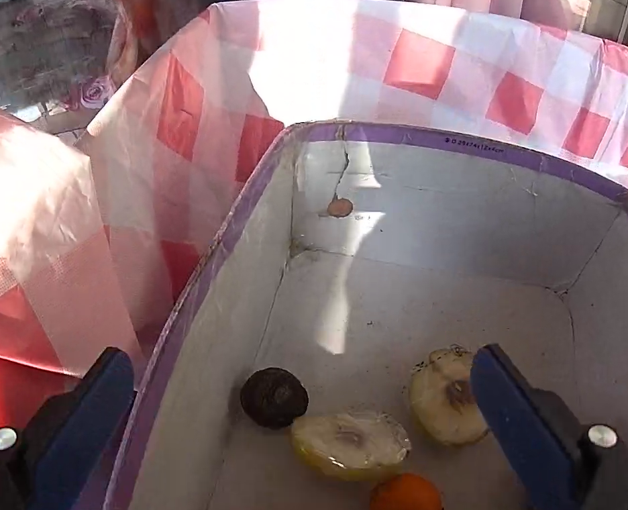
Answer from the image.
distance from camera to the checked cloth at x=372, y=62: 331 mm
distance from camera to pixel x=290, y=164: 257 mm
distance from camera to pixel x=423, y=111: 363 mm
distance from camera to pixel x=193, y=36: 245 mm
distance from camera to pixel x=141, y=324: 164 mm
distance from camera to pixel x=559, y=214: 257 mm
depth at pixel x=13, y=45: 1156 mm
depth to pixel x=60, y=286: 117 mm
